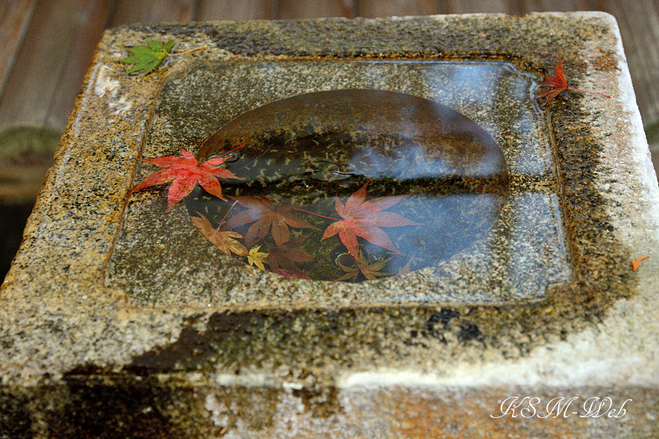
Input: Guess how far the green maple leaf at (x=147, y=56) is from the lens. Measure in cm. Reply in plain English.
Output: The camera is 51.5 cm from the green maple leaf at (x=147, y=56).
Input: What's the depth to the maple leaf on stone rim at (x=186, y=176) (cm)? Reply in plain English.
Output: I'd say 45.7 cm.
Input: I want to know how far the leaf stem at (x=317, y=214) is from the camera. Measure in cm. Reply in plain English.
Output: About 45.5 cm.
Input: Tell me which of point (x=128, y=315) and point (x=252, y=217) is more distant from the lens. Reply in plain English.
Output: Farther: point (x=252, y=217)
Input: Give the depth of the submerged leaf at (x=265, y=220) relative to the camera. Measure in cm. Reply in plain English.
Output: It's 45.3 cm away.
